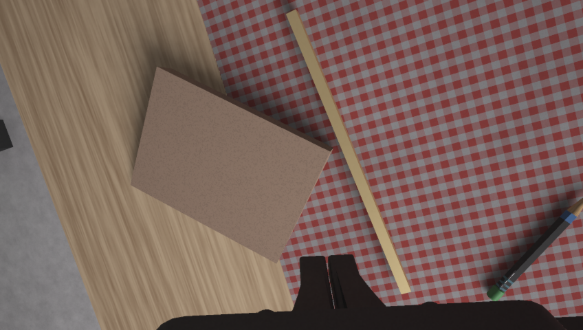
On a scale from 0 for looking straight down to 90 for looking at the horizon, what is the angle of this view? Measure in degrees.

16 degrees

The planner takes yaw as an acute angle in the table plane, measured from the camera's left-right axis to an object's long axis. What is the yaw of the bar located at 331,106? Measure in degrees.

67 degrees

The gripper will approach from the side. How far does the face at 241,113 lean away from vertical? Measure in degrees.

79 degrees

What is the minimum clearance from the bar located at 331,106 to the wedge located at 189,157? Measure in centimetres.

0.7 centimetres

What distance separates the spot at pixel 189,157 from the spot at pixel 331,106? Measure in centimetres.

13.2 centimetres

